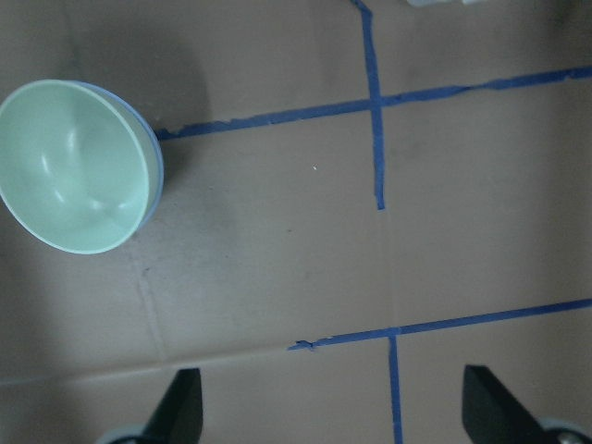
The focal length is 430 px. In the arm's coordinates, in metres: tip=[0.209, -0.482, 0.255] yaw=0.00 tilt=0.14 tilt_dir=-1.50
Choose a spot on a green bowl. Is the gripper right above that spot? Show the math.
Green bowl: at (80, 157)
Going straight down, the gripper lands at: (308, 219)
Offset right in the picture ≈ -0.205 m
Offset up in the picture ≈ 0.065 m
Picture right, in the arm's axes = (cos(yaw), sin(yaw)) = (cos(0.00), sin(0.00)) = (1.000, 0.000)
Picture up, in the arm's axes = (-sin(yaw), cos(yaw)) = (0.000, 1.000)
Move = offset right × picture right + offset up × picture up = -0.205 × (1.000, 0.000) + 0.065 × (0.000, 1.000) = (-0.205, 0.065) m
New position = tip + move = (0.209, -0.482) + (-0.205, 0.065) = (0.004, -0.417) m
Length of the move = √((-0.205)² + 0.065²) = 0.215 m
Lined up (within 0.02 m)? 0.215 ≥ 0.02, so no
